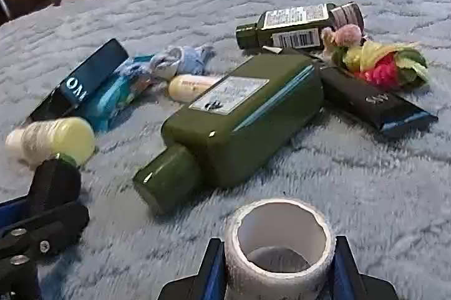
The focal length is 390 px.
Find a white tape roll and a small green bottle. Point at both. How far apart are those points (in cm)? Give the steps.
White tape roll: pixel (262, 226), depth ≈ 12.9 cm
Small green bottle: pixel (220, 136), depth ≈ 16.2 cm
Offset in the image plane ≈ 3.7 cm
Depth offset = 16.2 - 12.9 = 3.3 cm
Distance = sqrt(offset in the image plane^2 + depth offset^2) = sqrt(3.7^2 + 3.3^2) = 5.0 cm
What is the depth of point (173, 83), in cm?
25.9
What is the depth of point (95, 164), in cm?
21.9
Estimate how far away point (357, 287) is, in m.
0.09
